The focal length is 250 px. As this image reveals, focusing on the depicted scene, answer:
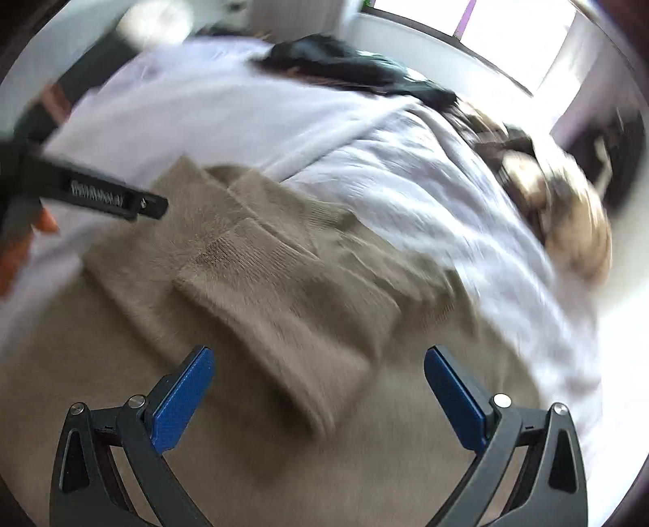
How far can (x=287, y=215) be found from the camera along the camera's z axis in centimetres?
21.5

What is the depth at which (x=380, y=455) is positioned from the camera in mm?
130

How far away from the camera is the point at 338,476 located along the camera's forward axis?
0.12 metres

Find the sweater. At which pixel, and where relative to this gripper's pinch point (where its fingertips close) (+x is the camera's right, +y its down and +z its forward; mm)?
(283,283), offset (-26, -31, 49)

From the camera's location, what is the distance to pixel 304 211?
222 mm

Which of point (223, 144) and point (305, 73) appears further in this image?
point (305, 73)

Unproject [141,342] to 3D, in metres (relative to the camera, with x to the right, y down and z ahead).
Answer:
(-0.115, 0.044, 0.129)

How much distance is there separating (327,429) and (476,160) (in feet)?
1.75

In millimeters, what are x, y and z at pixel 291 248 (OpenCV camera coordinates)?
(-21, -21, 195)

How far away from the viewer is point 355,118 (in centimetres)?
38.2

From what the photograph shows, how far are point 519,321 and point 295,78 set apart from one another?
2.064ft

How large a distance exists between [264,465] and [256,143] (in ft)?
1.12

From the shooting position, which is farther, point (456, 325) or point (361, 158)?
point (361, 158)

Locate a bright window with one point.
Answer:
(506, 32)

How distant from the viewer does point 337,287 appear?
18.8cm

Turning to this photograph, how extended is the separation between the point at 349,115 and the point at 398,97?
252 millimetres

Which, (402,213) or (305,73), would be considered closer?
(402,213)

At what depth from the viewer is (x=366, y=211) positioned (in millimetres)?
253

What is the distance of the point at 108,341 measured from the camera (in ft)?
0.39
